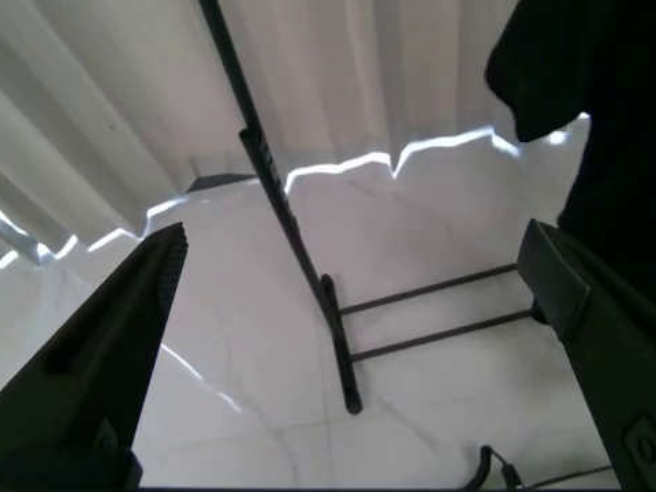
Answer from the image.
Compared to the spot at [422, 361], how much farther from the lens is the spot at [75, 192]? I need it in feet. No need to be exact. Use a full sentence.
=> Taking the spot at [422, 361] as the reference, the spot at [75, 192] is farther away by 1 foot.
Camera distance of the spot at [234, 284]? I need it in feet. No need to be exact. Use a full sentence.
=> Measured from the camera, the spot at [234, 284] is 5 feet away.
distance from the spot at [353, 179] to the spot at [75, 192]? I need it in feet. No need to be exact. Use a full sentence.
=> distance from the spot at [353, 179] to the spot at [75, 192] is roughly 3 feet
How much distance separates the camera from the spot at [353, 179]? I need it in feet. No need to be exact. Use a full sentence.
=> The camera sees the spot at [353, 179] at a depth of 5 feet.
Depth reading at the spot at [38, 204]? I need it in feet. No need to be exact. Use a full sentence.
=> Relative to the camera, the spot at [38, 204] sits at a depth of 5 feet.
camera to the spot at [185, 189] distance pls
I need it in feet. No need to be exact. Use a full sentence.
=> The camera sees the spot at [185, 189] at a depth of 5 feet.
